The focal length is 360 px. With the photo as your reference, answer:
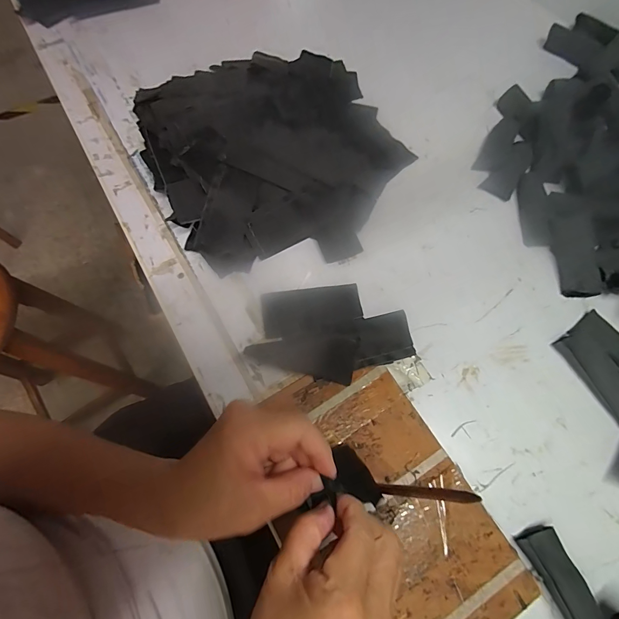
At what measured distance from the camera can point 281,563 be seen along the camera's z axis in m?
0.205

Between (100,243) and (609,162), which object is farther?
(100,243)

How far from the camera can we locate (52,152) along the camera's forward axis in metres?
1.450

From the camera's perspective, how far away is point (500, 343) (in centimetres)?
41.5

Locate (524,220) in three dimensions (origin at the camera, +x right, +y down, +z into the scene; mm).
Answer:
(292, -121, 484)

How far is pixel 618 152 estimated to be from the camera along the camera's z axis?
18.42 inches

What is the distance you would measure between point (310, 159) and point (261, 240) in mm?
120

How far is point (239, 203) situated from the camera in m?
0.427

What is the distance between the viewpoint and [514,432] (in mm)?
376

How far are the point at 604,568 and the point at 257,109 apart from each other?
61.4 centimetres

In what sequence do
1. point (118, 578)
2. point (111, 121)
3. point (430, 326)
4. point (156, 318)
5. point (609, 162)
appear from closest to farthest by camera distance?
point (118, 578) < point (430, 326) < point (609, 162) < point (111, 121) < point (156, 318)

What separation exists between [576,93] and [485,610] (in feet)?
2.145

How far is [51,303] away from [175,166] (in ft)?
2.030

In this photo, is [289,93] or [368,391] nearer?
[368,391]

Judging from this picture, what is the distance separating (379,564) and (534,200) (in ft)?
1.611

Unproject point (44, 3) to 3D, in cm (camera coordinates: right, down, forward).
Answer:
(-51.2, -59.2, 69.0)

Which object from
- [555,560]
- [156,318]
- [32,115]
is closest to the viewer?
[555,560]

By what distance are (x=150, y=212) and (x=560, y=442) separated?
1.816ft

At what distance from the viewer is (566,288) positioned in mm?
441

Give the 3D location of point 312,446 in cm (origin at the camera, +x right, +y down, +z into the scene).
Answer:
(0.2, 8.1, 21.3)

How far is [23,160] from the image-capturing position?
5.012ft

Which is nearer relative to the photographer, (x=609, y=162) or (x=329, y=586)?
(x=329, y=586)

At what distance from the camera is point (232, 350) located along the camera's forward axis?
0.402m
